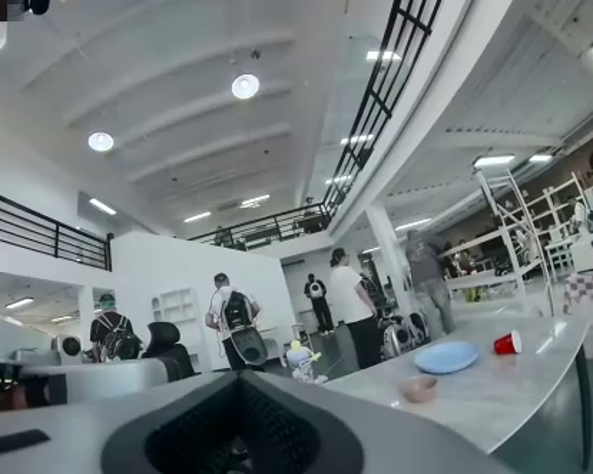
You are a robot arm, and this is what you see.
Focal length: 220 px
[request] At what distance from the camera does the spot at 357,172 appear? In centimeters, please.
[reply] 440.0 centimeters
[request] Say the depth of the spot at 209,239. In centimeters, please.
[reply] 609.9 centimeters
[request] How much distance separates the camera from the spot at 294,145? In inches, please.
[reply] 267.3 inches
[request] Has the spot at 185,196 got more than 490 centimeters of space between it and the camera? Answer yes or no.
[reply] yes
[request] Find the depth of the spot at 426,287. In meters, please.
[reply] 2.378 meters
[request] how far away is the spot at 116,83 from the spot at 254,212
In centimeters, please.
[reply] 640.8 centimeters
